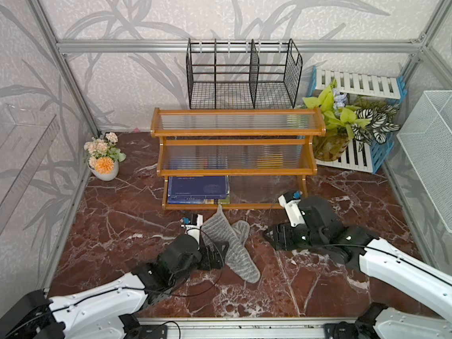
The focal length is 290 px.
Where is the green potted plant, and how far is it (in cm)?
(345, 121), 92.7 cm
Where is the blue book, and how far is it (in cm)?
(215, 190), 99.5 cm
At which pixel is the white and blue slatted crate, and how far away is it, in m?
(391, 91), 0.975 m
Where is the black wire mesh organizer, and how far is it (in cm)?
(222, 75), 107.3 cm
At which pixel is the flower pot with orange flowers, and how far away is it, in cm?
(103, 157), 99.3 cm
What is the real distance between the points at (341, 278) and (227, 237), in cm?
35.1
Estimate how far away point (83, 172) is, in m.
1.16
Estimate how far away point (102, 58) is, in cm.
101.1
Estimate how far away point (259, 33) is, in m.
0.96
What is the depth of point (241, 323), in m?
0.79
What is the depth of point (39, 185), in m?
0.92
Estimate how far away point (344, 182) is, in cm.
107.3
